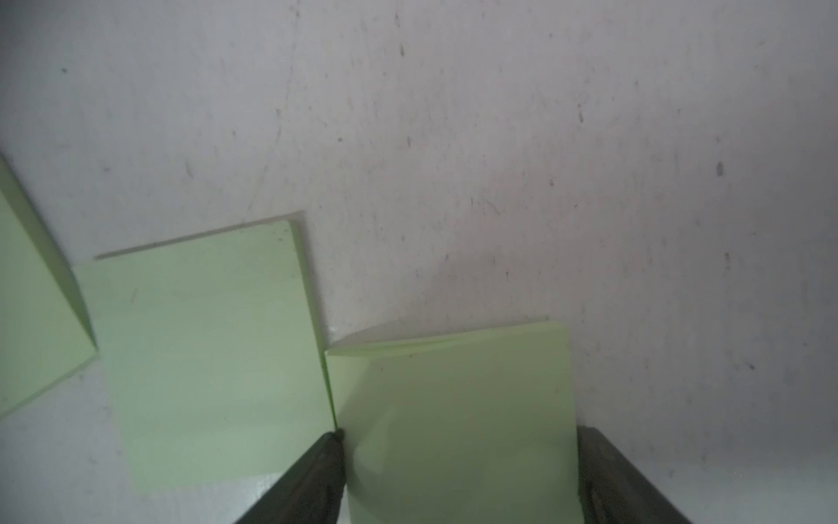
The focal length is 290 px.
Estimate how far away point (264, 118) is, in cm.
9.2
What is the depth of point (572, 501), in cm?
8.4
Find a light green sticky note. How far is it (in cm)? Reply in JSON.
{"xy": [205, 326], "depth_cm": 9.6}
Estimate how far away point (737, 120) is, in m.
0.086
